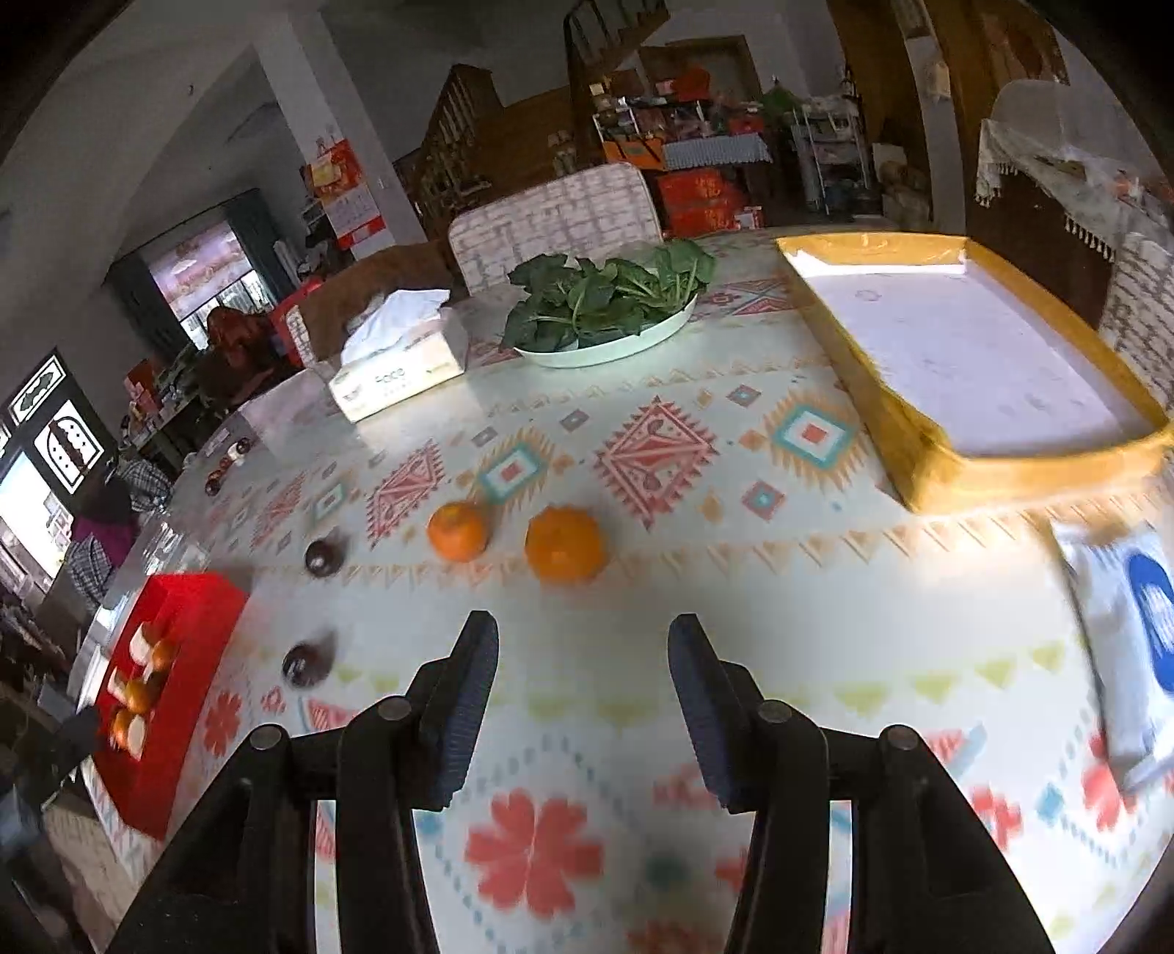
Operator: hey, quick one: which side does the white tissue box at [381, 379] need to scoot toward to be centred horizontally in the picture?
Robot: right
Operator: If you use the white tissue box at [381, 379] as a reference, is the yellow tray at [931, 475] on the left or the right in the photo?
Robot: right
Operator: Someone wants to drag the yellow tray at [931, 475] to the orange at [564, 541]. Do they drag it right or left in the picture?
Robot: left
